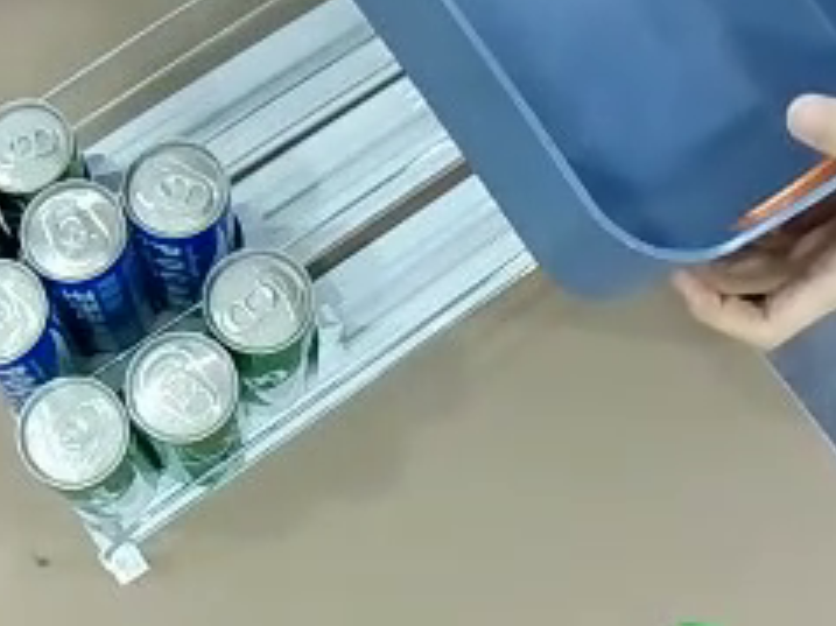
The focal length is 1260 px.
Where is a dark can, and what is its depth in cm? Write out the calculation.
Pixel: (176, 187)
Edge pixels: (133, 236), (232, 212)
Span in the image = sqrt((232 - 133)**2 + (236 - 212)**2) = 102 px
True span ~ 4.8 cm
Depth = focal length * true span / span in the image = 1260 * 4.8 / 102 = 59.3 cm
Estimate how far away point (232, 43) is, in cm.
77.5
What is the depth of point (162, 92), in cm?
76.6
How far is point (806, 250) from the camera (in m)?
0.47
